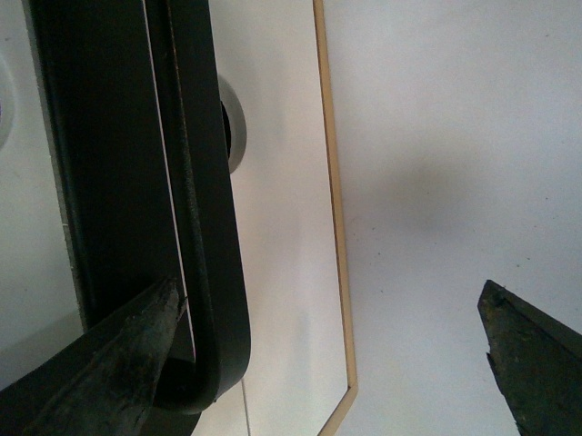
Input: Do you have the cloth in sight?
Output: Nope
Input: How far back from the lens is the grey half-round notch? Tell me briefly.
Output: It's 137 mm away.
